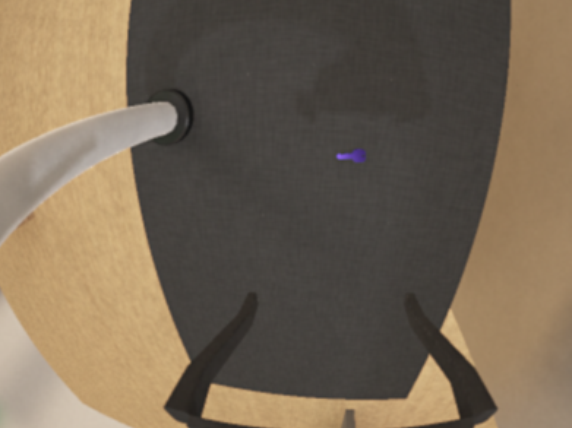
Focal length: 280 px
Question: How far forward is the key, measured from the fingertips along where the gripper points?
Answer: In the pointing direction, the distance still to close between the jaws and the key is 10.8 inches.

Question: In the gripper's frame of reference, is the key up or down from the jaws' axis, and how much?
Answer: To line the gripper up with the key in its own frame, it must move 0.8 inches up.

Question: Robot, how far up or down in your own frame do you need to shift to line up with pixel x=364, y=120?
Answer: From the hand camera's perspective, pixel x=364, y=120 is offset from the gripper centerline by 2.8 inches up.

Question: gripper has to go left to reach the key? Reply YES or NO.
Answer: NO

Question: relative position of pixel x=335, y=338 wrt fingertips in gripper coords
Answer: In the end effector's own frame, reaching pixel x=335, y=338 takes a move of 0.4 inches to the right, 14.1 inches down and 10.4 inches forward.

